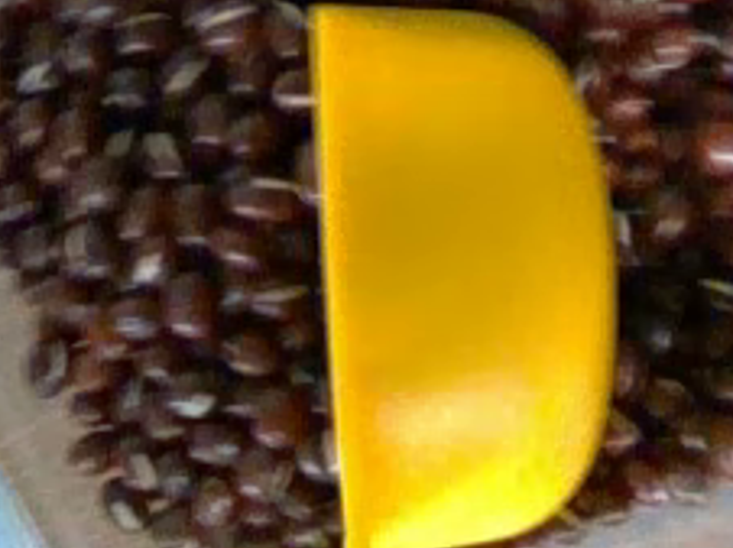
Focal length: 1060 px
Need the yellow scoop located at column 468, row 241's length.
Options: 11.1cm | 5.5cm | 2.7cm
5.5cm
